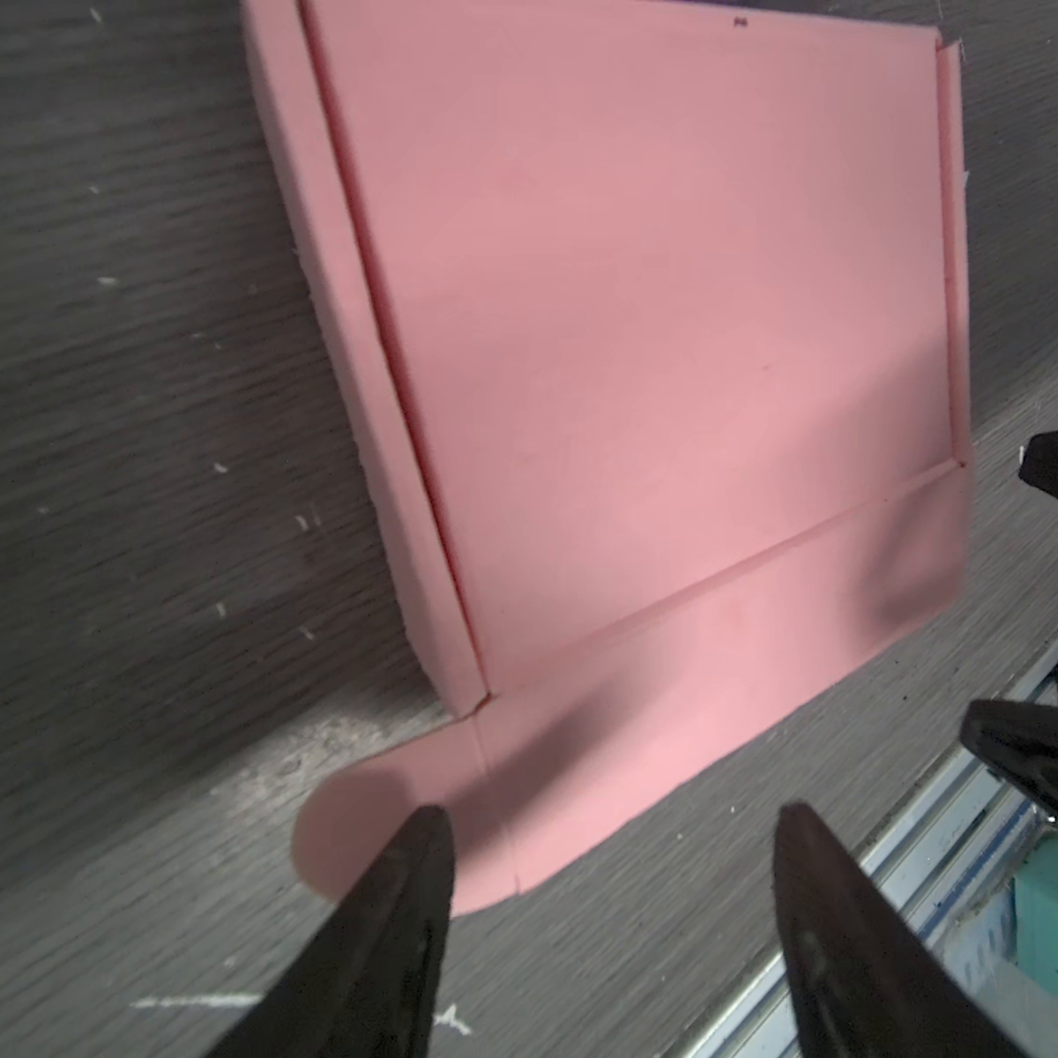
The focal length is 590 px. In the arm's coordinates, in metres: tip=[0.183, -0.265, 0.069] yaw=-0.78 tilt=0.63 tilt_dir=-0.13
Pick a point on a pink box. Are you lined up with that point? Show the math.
Pink box: pixel (623, 211)
Going straight down, the gripper lands at: (551, 789)
Error right in the image ≈ 0.015 m
Error up in the image ≈ 0.098 m
Image right, in the arm's axes = (cos(yaw), sin(yaw)) = (cos(-0.78), sin(-0.78)) = (0.711, -0.703)
Image up, in the arm's axes = (-sin(yaw), cos(yaw)) = (0.703, 0.711)
Move = error right × image right + error up × image up = 0.015 × (0.711, -0.703) + 0.098 × (0.703, 0.711) = (0.080, 0.059) m
Target = tip + move = (0.183, -0.265) + (0.080, 0.059) = (0.263, -0.206) m
Distance to move = √(0.080² + 0.059²) = 0.099 m
Lined up (within 0.02 m)? 0.099 ≥ 0.02, so no
